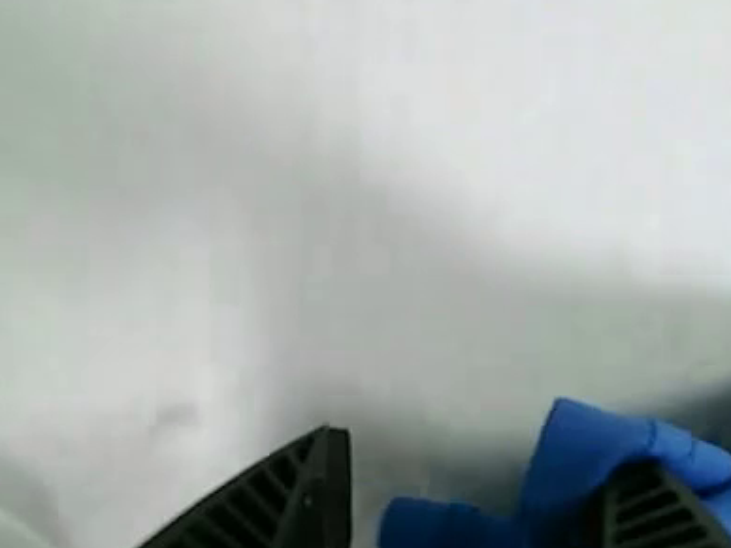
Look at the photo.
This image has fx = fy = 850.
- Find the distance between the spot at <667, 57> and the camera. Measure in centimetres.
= 16
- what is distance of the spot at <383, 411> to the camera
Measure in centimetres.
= 18
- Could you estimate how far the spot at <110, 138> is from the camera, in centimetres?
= 17
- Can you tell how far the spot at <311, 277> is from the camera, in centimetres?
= 17
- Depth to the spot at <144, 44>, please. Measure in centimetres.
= 17
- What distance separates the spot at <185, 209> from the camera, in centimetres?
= 17
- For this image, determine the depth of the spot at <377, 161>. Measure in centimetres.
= 17
